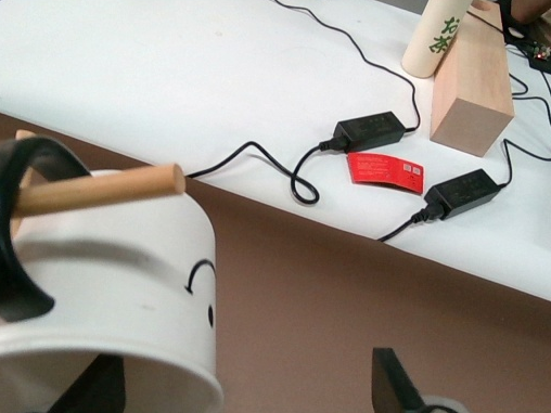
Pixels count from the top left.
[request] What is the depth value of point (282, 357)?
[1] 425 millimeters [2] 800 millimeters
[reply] [1]
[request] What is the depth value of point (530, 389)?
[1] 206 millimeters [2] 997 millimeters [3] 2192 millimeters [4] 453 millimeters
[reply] [4]
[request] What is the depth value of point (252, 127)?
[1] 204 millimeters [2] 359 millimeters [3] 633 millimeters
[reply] [3]
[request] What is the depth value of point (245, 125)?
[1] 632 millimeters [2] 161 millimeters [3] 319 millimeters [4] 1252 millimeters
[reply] [1]
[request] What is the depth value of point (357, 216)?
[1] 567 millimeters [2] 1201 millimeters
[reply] [1]
